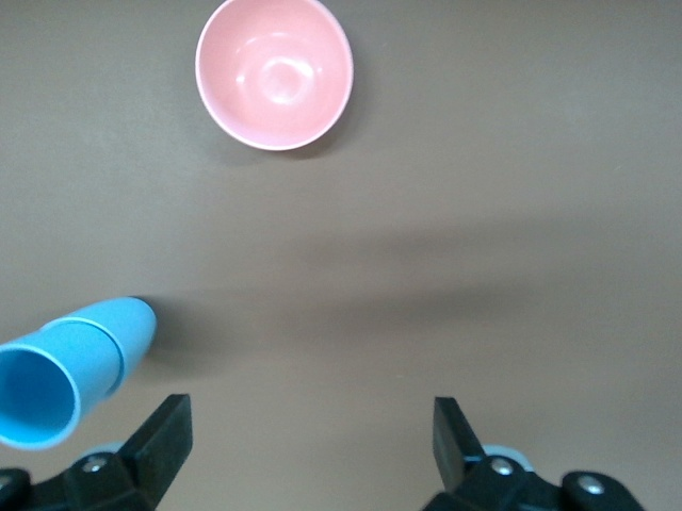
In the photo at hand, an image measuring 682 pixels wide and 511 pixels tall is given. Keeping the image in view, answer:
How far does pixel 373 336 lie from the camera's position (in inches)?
18.46

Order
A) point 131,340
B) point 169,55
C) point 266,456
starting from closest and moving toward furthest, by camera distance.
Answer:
point 131,340 < point 169,55 < point 266,456

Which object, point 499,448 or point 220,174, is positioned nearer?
point 220,174

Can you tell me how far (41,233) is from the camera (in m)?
0.42

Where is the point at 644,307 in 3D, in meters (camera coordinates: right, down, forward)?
(0.358, 0.060, 0.486)

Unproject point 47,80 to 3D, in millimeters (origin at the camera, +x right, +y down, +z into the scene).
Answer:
(-288, -172, 396)

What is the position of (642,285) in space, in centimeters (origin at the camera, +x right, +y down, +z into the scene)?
(35.1, 3.4, 48.1)

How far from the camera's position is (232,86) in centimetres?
38.7

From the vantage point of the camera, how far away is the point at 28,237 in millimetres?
422

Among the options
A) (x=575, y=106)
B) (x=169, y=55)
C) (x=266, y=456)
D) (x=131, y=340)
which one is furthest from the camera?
(x=266, y=456)

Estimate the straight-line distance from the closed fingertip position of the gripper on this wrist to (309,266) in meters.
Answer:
0.29

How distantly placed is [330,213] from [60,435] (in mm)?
298

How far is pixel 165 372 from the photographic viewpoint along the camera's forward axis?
45.9 cm

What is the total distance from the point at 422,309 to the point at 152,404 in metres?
0.32

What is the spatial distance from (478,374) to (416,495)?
17.6 cm

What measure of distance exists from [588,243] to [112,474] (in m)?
0.50

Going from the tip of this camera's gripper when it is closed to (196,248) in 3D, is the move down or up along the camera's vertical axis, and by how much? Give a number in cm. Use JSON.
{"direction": "up", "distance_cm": 6.9}

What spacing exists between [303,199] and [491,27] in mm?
261

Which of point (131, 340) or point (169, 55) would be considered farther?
point (169, 55)

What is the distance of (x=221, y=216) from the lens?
432mm

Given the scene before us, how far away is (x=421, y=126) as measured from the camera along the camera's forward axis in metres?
0.43

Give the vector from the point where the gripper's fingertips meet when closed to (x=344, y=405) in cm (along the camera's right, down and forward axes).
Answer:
(1.2, 11.4, 31.8)

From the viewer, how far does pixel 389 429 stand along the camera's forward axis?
49.2cm

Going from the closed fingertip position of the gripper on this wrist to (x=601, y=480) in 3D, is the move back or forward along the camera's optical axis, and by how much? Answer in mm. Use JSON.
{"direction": "back", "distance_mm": 69}

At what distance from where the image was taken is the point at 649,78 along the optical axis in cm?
43.7

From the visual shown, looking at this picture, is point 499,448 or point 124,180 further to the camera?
point 499,448

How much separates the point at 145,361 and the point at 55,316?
10.4cm
